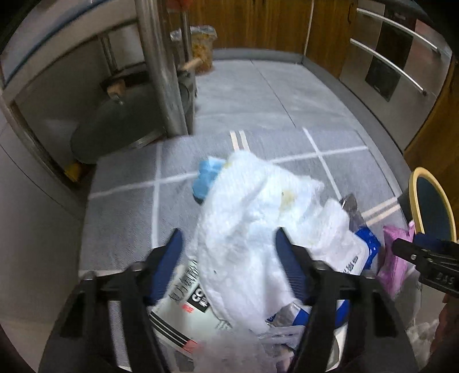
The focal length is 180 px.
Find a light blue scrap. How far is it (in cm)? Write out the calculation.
Pixel: (206, 178)
Endpoints: (193, 196), (215, 157)
Size in pixels = √((215 - 193)² + (196 - 157)²) = 45 px
Actual size ≈ 5.4 cm
Depth = focal length · actual size / size in pixels = 180 · 5.4 / 45 = 21.6 cm
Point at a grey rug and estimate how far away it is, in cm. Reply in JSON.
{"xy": [126, 207], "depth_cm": 20.7}
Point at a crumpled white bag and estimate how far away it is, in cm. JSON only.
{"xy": [246, 217], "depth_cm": 14.1}
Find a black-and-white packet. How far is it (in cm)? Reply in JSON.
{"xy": [183, 298], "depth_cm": 13.3}
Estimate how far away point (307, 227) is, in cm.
14.5
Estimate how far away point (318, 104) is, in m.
0.76
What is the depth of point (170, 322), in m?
0.12
